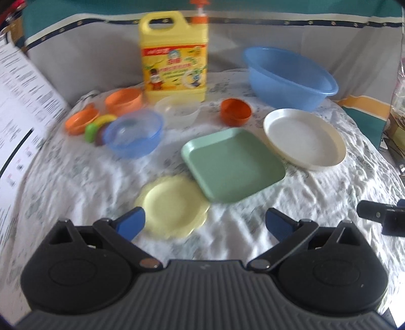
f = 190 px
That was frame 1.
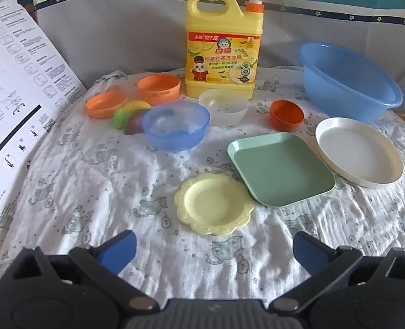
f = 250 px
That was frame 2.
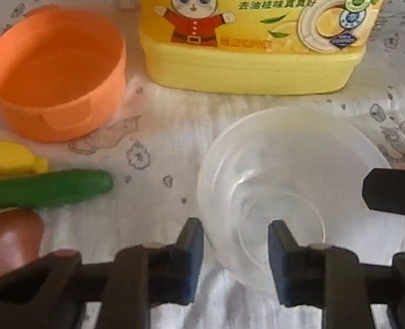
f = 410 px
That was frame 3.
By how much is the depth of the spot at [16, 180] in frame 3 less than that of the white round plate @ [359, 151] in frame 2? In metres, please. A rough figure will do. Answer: 0.19
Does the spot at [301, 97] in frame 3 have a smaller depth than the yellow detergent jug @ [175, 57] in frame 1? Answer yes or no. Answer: yes
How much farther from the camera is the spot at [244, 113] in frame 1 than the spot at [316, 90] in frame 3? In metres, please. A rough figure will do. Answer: 0.12
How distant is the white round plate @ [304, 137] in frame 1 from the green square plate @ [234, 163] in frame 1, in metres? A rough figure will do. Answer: 0.18
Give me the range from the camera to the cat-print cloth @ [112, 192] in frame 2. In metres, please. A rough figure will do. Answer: 0.33
